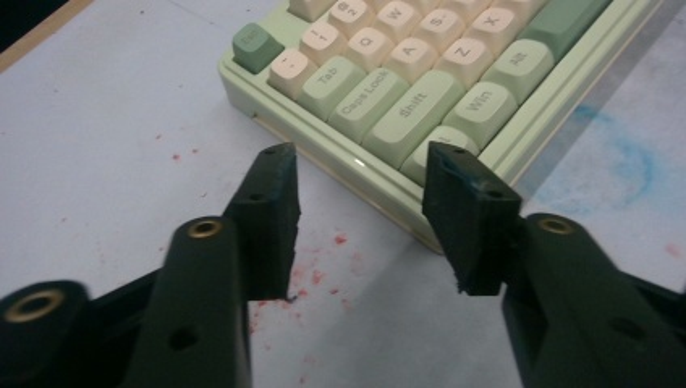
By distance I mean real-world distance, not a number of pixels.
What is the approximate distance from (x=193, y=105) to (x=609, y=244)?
213 millimetres

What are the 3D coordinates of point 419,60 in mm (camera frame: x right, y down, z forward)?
(30, -53, 138)

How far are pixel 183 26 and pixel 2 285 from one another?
0.634 feet

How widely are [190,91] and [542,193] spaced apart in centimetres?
20.0

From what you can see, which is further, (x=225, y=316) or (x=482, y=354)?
(x=482, y=354)

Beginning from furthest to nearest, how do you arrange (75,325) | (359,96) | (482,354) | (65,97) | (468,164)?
1. (65,97)
2. (359,96)
3. (482,354)
4. (468,164)
5. (75,325)

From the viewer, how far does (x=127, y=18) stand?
28.1cm

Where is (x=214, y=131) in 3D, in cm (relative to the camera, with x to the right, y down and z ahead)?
(-7.1, -3.5, 19.4)

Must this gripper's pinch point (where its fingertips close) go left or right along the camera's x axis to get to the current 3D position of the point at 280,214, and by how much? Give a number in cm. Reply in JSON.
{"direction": "left", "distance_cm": 2.0}

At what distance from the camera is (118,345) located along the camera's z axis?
0.216 ft

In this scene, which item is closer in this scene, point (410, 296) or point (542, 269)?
point (542, 269)

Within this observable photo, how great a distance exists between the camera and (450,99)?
13.0 cm

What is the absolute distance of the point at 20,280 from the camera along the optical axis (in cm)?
18.0

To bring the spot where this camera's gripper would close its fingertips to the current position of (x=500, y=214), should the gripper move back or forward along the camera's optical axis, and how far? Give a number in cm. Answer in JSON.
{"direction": "back", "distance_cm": 3.1}

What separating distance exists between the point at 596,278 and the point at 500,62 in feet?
0.307

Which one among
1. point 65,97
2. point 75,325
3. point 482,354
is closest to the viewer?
point 75,325

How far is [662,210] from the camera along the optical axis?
0.118m

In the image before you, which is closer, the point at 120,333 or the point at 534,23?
the point at 120,333

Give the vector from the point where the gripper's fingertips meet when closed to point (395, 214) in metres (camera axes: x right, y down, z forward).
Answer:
(0.015, 0.012, 0.026)

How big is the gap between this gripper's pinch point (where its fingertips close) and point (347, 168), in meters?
0.030

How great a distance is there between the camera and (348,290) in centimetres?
13.4

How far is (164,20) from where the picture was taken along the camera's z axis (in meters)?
0.265

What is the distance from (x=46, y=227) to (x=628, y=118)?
0.286m

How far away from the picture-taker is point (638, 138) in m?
0.131

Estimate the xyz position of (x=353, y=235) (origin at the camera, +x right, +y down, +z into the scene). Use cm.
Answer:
(0.4, 1.7, 14.4)

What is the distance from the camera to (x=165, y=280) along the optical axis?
6.3 centimetres

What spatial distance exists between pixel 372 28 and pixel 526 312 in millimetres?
126
